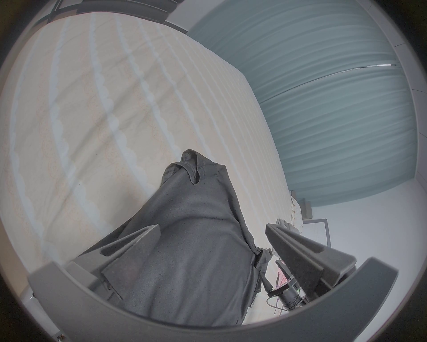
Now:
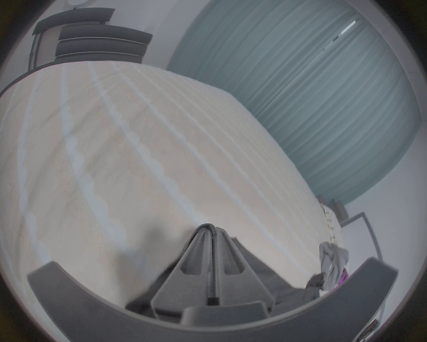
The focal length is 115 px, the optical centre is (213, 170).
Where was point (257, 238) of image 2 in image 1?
[233, 175]
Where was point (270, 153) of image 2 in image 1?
[259, 136]
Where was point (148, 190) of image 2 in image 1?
[186, 124]
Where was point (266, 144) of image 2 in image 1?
[258, 128]
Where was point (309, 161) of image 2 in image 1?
[293, 158]
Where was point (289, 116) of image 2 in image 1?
[289, 113]
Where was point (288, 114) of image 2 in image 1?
[289, 111]
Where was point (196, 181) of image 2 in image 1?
[208, 129]
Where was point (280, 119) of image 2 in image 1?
[281, 113]
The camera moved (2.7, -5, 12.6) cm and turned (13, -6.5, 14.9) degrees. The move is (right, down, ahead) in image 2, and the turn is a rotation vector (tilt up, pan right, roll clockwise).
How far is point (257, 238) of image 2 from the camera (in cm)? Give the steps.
In image 1: (233, 175)
Lens distortion: too large to triangulate
Depth ~ 16.7 cm
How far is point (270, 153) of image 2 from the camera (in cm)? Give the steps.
In image 1: (259, 136)
Lens distortion: small
Corrected for the turn = (259, 136) rotated by (-13, 6.5, -14.9) degrees = (265, 150)
Parallax in x = 265 - 270 = -5 px, too small to triangulate
Depth ~ 51.1 cm
